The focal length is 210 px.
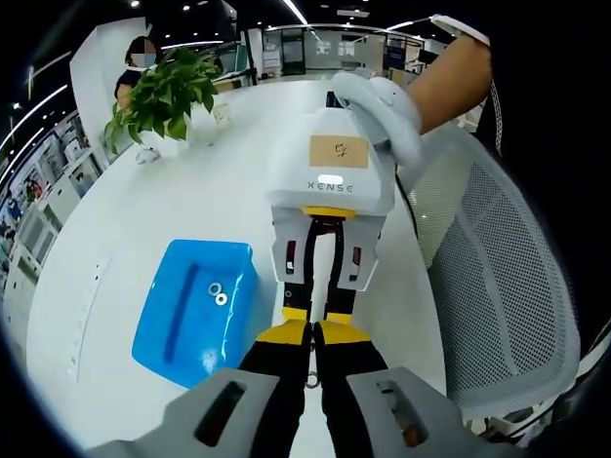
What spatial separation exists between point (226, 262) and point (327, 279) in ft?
0.422

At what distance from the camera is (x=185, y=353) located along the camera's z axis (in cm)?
18.2

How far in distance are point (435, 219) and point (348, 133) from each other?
30.1 cm

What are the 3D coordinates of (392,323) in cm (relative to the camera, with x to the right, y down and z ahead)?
(9.9, 10.8, 20.3)

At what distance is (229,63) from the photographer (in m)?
3.595

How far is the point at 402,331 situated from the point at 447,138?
31.4 cm

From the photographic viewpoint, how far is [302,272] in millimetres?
158

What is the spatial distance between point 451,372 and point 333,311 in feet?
0.633

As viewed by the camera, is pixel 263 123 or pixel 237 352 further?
pixel 263 123

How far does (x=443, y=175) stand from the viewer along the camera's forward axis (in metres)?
0.291

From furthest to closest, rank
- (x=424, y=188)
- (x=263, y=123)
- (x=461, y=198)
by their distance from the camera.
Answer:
(x=263, y=123) → (x=424, y=188) → (x=461, y=198)

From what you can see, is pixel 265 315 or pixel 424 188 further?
pixel 424 188

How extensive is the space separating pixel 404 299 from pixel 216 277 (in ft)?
0.799

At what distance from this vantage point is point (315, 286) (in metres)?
0.244

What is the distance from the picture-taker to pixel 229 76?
123.2 centimetres

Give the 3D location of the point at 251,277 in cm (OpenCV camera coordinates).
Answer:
(-6.4, 5.7, 23.2)

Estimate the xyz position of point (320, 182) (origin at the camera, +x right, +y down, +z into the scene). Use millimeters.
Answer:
(6, -20, 87)

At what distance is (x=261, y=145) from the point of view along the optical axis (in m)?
0.505

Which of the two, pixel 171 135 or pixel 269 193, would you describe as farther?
pixel 171 135

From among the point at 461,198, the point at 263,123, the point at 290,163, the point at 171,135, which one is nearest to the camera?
the point at 290,163

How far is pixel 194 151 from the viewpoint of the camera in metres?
0.530

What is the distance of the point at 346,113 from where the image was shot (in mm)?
89

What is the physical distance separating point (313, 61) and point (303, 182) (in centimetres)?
614.0
